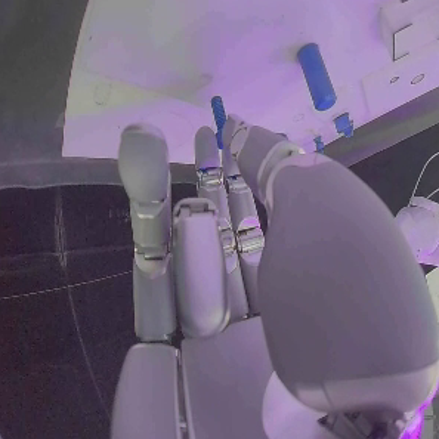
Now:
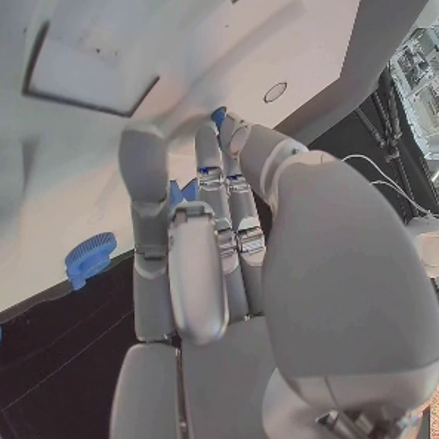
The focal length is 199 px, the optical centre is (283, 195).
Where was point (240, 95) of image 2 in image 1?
[405, 72]
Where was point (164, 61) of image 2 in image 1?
[412, 45]
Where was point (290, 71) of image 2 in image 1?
[426, 68]
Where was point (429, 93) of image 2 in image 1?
out of view
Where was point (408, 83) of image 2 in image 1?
out of view
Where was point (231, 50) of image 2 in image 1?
[416, 49]
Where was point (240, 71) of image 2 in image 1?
[413, 60]
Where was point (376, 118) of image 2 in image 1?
out of view
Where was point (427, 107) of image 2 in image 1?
out of view
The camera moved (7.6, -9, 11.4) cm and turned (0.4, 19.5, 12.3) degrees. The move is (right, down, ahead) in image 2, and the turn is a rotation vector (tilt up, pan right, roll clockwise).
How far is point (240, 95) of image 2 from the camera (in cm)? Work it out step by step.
In image 1: (405, 72)
Lens distortion: too large to triangulate
Estimated depth: about 12.6 cm
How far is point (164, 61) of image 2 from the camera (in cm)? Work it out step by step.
In image 1: (412, 45)
Lens distortion: too large to triangulate
Estimated depth: about 5.1 cm
